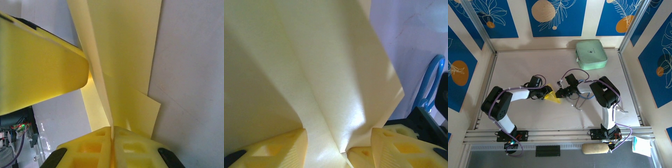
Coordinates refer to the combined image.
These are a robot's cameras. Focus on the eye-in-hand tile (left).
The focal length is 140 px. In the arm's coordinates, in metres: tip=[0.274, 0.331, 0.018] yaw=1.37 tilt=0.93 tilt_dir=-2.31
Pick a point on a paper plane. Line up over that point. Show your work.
Paper plane: pixel (122, 46)
Going straight down, the gripper lands at: (121, 130)
Gap right in the image ~ 0.008 m
Gap up in the image ~ 0.058 m
Image right, in the arm's axes = (cos(yaw), sin(yaw)) = (cos(1.37), sin(1.37)) = (0.199, 0.980)
Image up, in the arm's axes = (-sin(yaw), cos(yaw)) = (-0.980, 0.199)
Move = gap right * image right + gap up * image up = 0.008 * (0.199, 0.980) + 0.058 * (-0.980, 0.199) = (-0.055, 0.019) m
Goal = tip + move = (0.274, 0.331) + (-0.055, 0.019) = (0.219, 0.350) m
Length of the move = sqrt((-0.055)**2 + 0.019**2) = 0.058 m
Lined up to begin with (within 0.02 m)? 0.058 >= 0.02, so no
